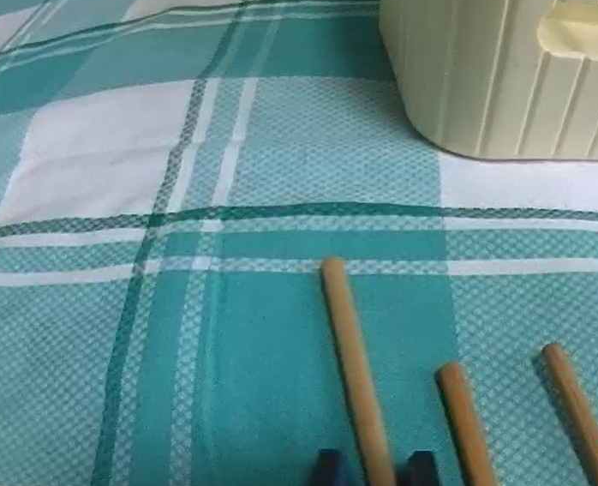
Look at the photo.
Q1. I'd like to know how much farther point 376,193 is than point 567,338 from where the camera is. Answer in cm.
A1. 4.4 cm.

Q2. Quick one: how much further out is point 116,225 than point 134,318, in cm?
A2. 2.6 cm.

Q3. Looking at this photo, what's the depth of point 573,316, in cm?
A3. 13.8 cm.

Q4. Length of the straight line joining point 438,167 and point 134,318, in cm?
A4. 11.3 cm.

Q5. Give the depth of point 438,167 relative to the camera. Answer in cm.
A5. 18.1 cm.

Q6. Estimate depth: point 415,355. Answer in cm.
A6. 13.6 cm.

